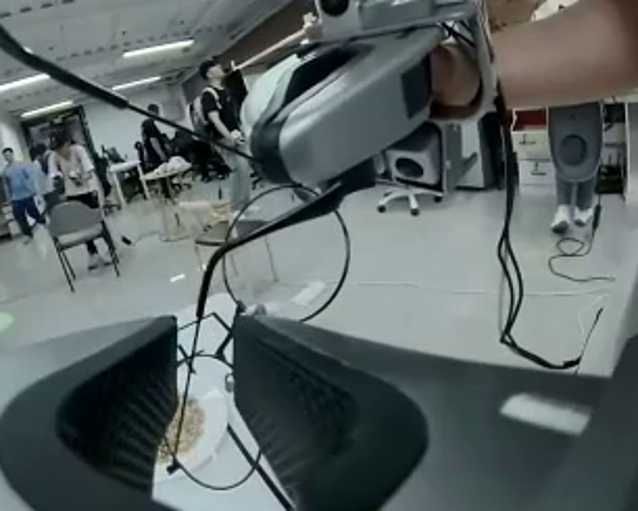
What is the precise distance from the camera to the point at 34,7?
5.411 feet

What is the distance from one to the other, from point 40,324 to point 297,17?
4.946m

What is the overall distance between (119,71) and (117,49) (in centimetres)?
39.0

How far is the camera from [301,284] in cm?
219.9

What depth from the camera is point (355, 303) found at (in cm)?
198.8

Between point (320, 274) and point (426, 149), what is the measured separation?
6.947 feet

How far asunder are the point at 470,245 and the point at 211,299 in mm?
2137

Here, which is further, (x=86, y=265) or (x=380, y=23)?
(x=86, y=265)

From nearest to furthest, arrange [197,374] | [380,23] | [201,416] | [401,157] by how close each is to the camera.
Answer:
[380,23] < [401,157] < [201,416] < [197,374]

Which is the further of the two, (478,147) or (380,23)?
(478,147)

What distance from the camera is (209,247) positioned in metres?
1.888

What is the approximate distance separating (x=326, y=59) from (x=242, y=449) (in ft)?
1.172

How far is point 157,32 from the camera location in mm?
3489

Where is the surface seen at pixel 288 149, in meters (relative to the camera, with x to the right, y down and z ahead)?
(-0.009, -0.034, 0.097)

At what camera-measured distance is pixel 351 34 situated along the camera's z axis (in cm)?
15.1

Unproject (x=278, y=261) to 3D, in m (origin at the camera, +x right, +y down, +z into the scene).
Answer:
(-0.310, 0.054, 2.514)

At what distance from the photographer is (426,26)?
0.130 m

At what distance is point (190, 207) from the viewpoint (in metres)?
1.707

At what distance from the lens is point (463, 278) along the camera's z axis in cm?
201.9

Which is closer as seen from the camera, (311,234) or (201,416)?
(201,416)

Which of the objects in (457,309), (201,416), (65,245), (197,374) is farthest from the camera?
(65,245)

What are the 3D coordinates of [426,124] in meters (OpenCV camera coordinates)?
(0.066, -0.072, 0.179)

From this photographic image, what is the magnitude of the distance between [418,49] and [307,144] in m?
0.068
